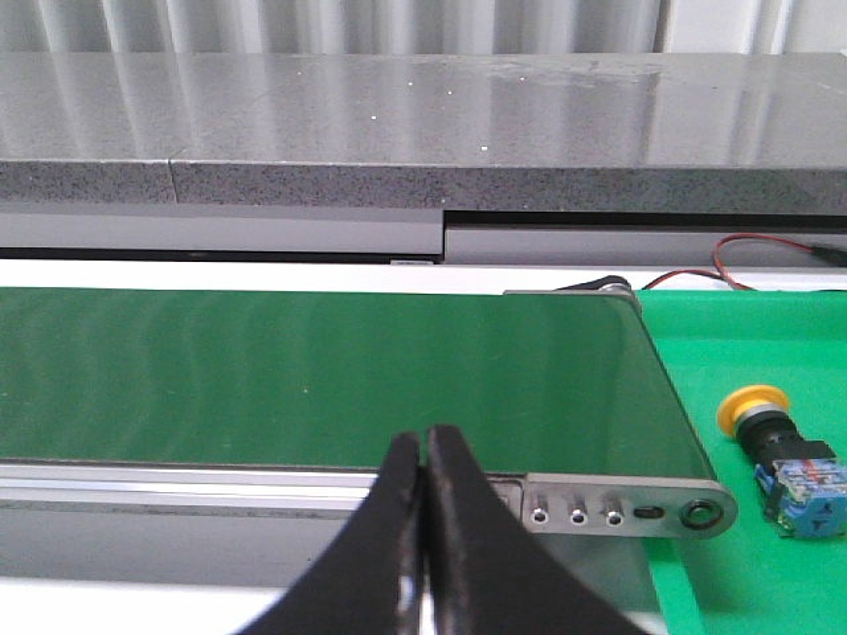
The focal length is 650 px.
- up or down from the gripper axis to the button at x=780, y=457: down
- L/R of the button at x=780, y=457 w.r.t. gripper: right
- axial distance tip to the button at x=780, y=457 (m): 0.18
